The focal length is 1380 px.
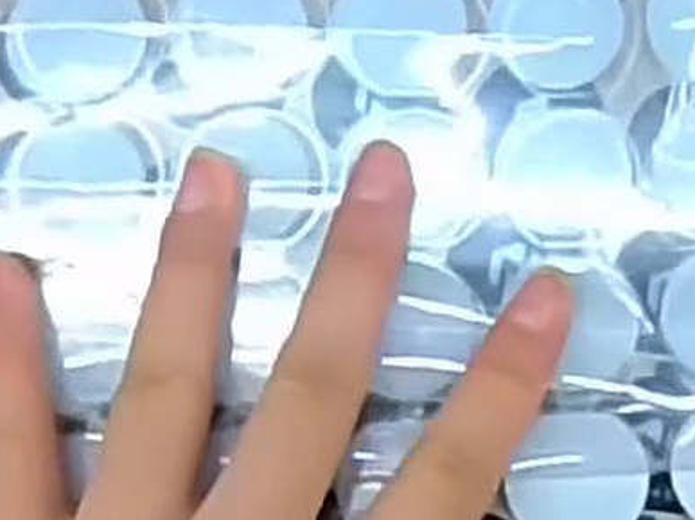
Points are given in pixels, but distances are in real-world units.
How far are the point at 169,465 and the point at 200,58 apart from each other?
0.074 m

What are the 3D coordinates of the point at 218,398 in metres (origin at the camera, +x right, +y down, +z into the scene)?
(-0.021, 0.023, 0.244)

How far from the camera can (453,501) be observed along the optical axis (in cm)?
22.8

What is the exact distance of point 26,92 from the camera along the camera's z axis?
10.22 inches

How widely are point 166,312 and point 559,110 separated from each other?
3.06 inches

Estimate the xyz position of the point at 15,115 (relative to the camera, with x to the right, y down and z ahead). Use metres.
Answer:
(-0.059, -0.026, 0.259)

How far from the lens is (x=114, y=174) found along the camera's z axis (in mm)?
255

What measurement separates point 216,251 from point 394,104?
41mm

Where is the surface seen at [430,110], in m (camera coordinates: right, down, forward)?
(0.015, -0.027, 0.252)

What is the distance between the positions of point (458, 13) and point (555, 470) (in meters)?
0.085

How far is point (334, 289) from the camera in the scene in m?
0.238

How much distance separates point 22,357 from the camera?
24.8 cm

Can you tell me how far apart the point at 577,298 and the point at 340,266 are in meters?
0.042

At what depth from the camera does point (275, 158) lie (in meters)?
0.254

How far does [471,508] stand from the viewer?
0.759ft

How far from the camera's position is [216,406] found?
0.797ft

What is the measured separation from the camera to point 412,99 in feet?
0.830
